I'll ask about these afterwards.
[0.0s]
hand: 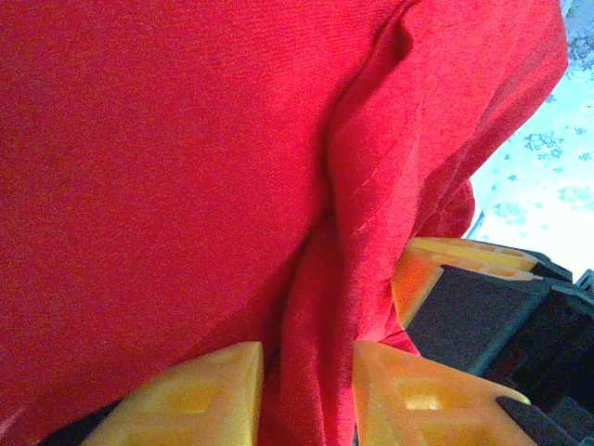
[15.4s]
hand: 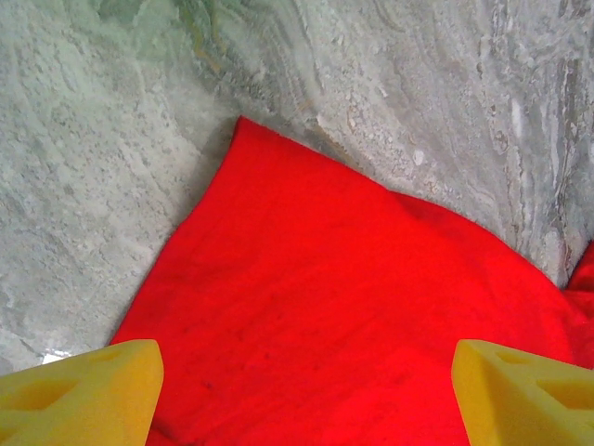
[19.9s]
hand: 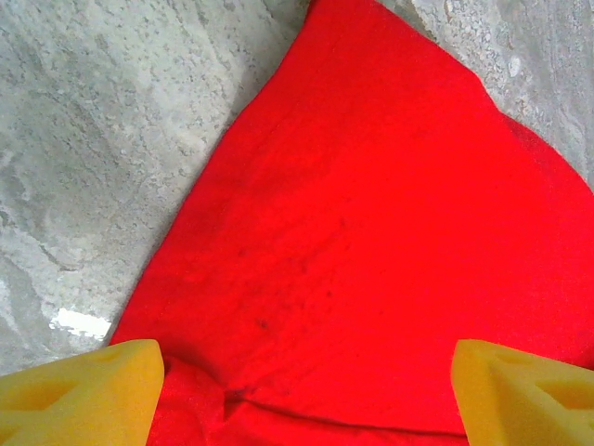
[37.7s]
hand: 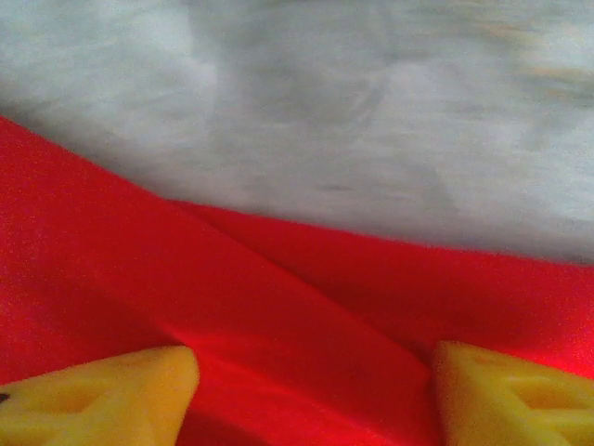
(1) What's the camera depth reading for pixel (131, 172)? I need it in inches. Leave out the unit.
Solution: 2.7
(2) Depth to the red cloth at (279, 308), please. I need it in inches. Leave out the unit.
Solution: 3.1
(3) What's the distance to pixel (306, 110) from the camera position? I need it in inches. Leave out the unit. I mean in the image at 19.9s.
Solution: 5.6
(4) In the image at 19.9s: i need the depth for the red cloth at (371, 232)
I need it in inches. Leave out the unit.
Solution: 7.1
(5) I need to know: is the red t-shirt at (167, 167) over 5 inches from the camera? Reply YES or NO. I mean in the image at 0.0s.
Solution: NO.
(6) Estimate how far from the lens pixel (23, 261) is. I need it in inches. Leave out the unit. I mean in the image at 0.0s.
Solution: 1.8
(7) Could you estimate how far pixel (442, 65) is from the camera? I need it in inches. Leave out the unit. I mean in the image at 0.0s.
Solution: 4.2
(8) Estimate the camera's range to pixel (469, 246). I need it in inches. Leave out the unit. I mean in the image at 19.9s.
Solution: 8.7
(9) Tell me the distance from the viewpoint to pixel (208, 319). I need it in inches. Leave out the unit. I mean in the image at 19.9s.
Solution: 6.0
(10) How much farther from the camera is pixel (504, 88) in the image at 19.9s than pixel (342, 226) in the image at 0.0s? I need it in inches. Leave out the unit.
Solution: 4.2
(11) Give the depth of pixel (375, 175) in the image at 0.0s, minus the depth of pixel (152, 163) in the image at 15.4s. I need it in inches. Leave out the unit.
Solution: -2.9
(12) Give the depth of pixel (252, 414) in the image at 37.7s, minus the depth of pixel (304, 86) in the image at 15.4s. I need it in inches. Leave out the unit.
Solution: -3.8
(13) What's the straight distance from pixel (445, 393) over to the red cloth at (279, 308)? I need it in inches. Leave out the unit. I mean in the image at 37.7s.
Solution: 1.7
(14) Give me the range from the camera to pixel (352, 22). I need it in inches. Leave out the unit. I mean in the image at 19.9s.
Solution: 5.3
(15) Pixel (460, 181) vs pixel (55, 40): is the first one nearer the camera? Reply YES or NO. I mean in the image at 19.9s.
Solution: NO.
